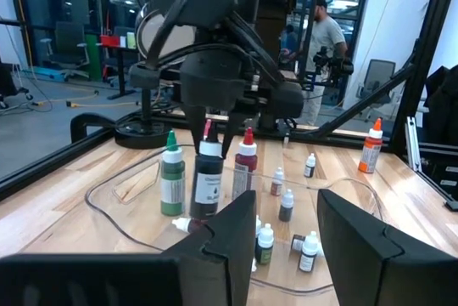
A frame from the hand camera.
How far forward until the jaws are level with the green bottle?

24.2 cm

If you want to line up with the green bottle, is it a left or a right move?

Left

